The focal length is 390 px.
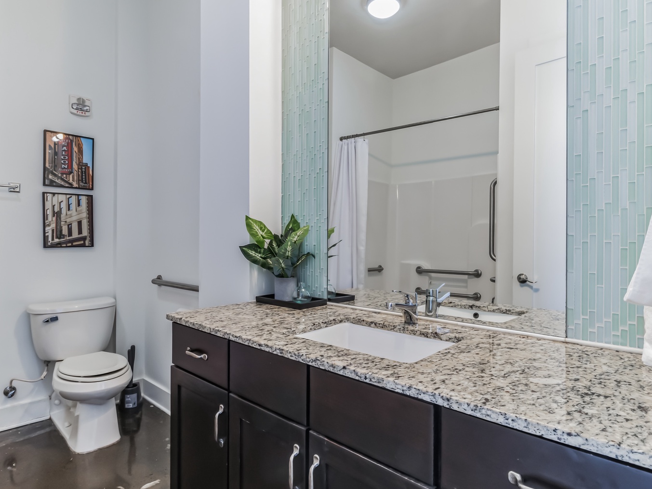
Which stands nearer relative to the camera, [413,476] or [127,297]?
[413,476]

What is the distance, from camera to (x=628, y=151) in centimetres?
95

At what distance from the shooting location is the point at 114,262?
258 cm

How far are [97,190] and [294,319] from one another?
1.89m

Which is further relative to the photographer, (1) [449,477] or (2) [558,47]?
(2) [558,47]

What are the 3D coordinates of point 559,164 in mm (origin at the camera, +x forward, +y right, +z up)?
(1082, 640, 220)

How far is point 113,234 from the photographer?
2.58 meters

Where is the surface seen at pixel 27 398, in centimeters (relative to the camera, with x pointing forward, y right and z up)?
(225, -173, -89)

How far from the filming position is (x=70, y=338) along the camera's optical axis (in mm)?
2202

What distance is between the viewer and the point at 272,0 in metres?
1.73

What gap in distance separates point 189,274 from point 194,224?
0.98 ft

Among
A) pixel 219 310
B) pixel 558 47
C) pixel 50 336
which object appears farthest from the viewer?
pixel 50 336

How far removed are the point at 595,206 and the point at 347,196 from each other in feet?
2.84

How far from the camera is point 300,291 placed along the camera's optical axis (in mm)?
1627

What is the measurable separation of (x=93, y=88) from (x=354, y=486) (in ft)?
8.89

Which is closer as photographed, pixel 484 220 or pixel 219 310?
pixel 484 220

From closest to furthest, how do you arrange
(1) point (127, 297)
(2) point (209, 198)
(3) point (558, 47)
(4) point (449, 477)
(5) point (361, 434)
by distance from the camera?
(4) point (449, 477)
(5) point (361, 434)
(3) point (558, 47)
(2) point (209, 198)
(1) point (127, 297)

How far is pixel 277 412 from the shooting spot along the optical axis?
3.43 ft

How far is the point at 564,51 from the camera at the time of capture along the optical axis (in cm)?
107

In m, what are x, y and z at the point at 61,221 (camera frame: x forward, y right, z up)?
(2.33, -1.59, 0.14)

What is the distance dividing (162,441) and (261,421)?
1.38 meters

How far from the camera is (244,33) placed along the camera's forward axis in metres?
1.65

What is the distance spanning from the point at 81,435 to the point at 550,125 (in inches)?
96.4
